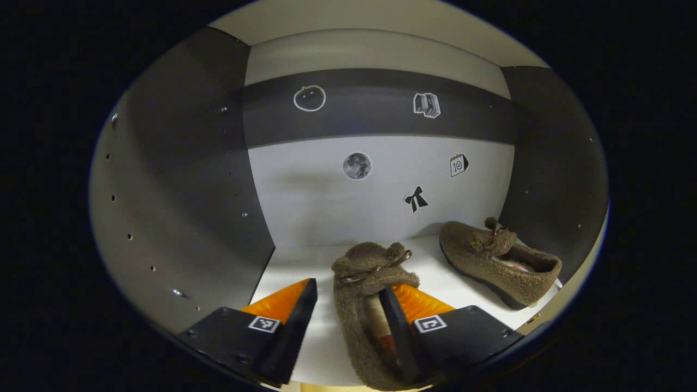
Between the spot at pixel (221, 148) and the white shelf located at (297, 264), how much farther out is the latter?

Approx. 8.9 cm

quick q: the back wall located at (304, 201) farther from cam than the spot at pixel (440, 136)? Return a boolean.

True

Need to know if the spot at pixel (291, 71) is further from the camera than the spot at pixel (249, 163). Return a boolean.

False

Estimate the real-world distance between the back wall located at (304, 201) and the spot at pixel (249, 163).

Approx. 11.0 cm

